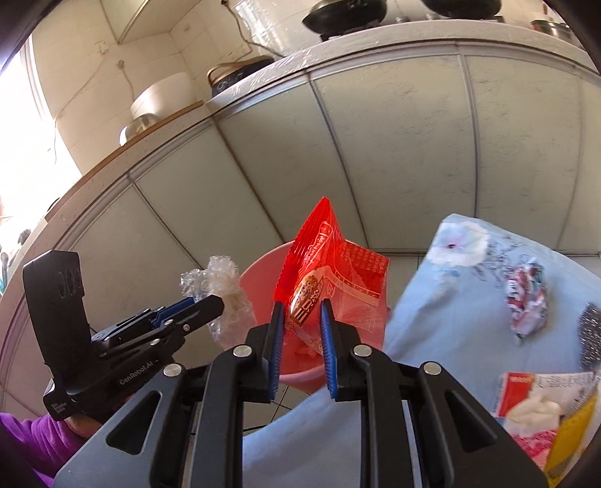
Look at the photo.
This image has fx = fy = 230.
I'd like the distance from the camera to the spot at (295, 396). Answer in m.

Roughly 0.604 m.

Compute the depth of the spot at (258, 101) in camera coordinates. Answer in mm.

Roughly 590 mm.

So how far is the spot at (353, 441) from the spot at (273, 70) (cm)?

Roughly 74.5 cm.

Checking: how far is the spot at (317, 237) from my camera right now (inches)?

Roughly 5.2 in.

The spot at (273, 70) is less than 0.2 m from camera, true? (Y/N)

N.

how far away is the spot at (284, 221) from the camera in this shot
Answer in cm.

Roughly 95.1 cm.

